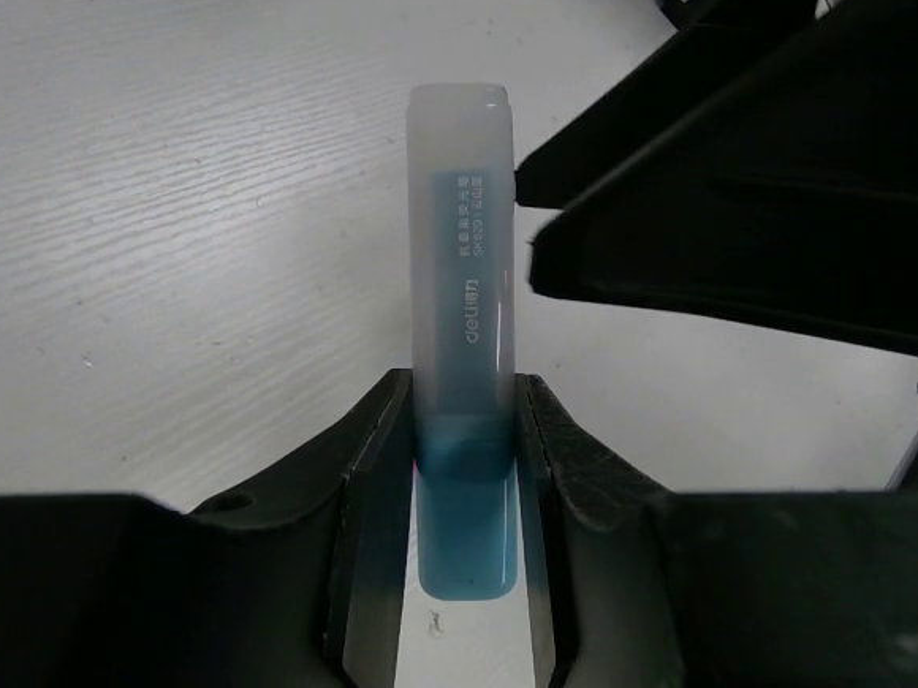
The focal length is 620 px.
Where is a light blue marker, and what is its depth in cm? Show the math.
Position in the image: (459, 122)
Opposite edges: (458, 83), (471, 597)
Span in the image = √((471 - 458)² + (597 - 83)²) = 514 px
Actual span ≈ 11.6 cm
Distance = focal length × actual span / span in the image = 620 × 11.6 / 514 = 14.0 cm
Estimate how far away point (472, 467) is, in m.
0.139
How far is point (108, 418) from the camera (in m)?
0.198
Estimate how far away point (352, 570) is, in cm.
7.5
